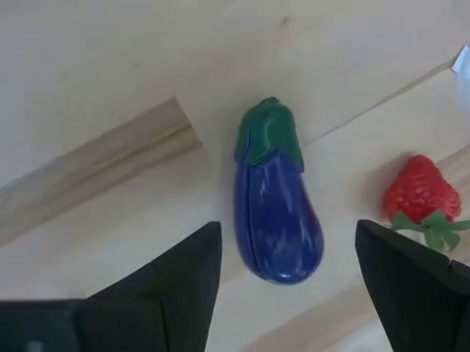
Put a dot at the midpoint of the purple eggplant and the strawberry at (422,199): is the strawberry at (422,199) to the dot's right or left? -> Right.
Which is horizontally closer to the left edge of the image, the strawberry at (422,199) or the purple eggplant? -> The purple eggplant.
